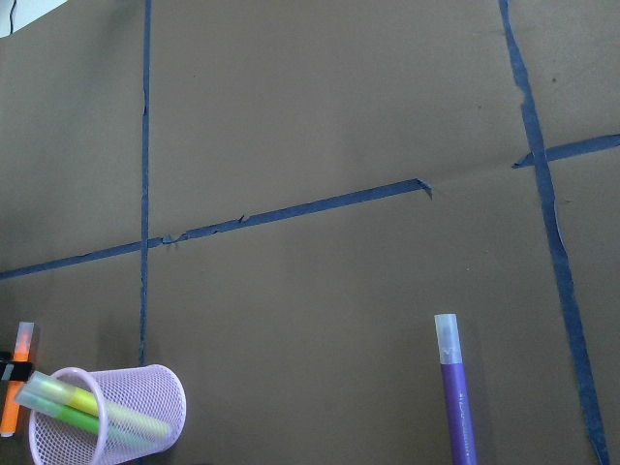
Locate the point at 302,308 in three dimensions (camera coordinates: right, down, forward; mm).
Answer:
(-7, 68, 394)

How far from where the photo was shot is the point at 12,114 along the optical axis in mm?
671

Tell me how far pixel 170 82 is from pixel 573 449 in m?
0.521

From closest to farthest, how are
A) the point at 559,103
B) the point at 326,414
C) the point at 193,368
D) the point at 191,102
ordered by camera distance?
the point at 559,103, the point at 326,414, the point at 193,368, the point at 191,102

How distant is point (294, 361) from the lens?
38.8 centimetres

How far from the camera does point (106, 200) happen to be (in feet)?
1.768

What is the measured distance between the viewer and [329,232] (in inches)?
15.64

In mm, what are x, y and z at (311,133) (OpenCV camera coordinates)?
(0, -93, 426)

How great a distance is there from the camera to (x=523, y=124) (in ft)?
1.123

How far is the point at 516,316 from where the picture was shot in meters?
0.318

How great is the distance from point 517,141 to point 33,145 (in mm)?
623

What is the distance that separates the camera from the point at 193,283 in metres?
0.454

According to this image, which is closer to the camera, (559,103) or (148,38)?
(559,103)

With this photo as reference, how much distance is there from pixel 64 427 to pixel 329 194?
316 mm

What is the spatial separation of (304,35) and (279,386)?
1.114 ft

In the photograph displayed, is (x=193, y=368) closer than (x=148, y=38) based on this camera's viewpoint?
Yes

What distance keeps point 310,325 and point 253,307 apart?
6.2 centimetres

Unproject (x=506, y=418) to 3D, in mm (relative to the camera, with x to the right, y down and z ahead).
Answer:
(135, 130, 309)

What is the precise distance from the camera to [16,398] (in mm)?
361

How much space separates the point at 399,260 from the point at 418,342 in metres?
0.066

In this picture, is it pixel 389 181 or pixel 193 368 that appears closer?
pixel 389 181

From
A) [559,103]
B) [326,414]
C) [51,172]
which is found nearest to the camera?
[559,103]

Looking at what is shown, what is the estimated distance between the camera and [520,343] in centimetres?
31.4
